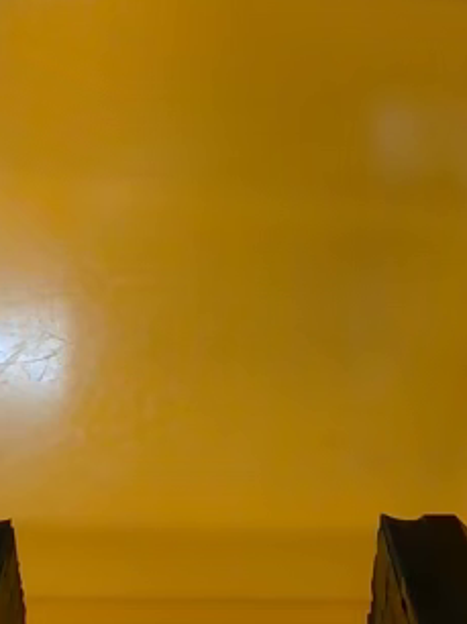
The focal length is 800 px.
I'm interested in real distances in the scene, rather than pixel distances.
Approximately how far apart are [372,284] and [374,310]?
11mm

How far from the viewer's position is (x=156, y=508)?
319mm

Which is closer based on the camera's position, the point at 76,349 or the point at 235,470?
the point at 76,349

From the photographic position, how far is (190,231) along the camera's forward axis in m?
0.252

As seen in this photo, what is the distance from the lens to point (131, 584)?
34.1 cm

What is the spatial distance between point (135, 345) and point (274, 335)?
47 mm

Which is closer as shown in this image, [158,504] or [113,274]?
[113,274]

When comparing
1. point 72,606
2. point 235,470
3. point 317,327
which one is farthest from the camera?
point 72,606

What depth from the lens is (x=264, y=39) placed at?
219 mm

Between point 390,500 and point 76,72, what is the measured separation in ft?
0.684

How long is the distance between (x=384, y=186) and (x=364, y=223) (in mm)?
14

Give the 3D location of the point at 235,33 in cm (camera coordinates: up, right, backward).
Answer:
(7.8, 0.1, -21.7)

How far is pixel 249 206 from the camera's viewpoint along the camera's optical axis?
25.0 centimetres

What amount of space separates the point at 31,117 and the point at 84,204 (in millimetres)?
32

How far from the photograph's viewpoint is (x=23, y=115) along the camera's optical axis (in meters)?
0.224

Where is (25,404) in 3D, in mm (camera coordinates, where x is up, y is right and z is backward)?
(-31, -72, -284)

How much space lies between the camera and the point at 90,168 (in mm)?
236

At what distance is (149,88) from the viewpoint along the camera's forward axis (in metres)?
0.224

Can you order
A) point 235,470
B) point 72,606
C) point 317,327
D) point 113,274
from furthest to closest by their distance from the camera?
point 72,606 > point 235,470 > point 317,327 > point 113,274

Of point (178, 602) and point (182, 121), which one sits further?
point (178, 602)

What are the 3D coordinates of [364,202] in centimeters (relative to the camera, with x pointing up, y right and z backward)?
(3.5, 4.1, -25.4)

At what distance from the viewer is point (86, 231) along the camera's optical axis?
24.8 cm

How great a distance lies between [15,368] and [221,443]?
80mm
